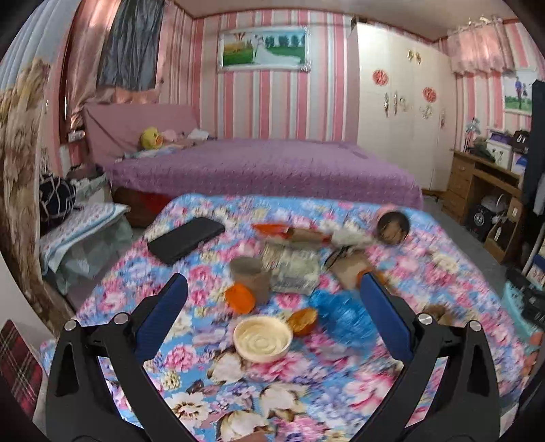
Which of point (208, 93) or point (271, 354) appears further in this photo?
point (208, 93)

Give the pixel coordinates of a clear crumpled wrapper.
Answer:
(293, 269)

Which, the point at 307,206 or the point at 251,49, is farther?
the point at 251,49

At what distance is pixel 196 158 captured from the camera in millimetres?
1299

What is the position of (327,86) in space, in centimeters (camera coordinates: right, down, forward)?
(76.9, -180.2, 244.6)

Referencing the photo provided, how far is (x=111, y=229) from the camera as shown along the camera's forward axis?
584 mm

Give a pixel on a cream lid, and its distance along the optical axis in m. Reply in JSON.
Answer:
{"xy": [263, 338], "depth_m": 0.199}

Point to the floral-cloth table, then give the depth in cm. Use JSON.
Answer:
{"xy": [307, 391], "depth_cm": 14.8}

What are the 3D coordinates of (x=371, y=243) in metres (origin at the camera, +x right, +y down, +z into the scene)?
(0.181, 0.049, 0.352)

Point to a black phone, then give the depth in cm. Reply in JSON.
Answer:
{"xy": [186, 240], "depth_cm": 36.0}

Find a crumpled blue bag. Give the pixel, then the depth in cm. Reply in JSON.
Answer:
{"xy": [344, 315], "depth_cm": 18.9}

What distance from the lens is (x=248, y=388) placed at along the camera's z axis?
0.152 m

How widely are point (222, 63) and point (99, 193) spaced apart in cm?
249.3

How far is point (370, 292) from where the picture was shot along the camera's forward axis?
94 millimetres

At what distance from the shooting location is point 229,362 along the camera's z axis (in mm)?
170

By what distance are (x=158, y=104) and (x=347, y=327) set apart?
8.407 ft

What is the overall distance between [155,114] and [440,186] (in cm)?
368.5

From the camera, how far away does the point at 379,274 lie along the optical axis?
30.2 cm

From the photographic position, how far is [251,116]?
2724 mm

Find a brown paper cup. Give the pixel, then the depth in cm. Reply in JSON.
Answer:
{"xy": [249, 274], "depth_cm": 24.6}

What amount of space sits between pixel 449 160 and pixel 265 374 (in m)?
3.232

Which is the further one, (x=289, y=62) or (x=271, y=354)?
(x=289, y=62)

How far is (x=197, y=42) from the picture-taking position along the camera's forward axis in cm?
221.5
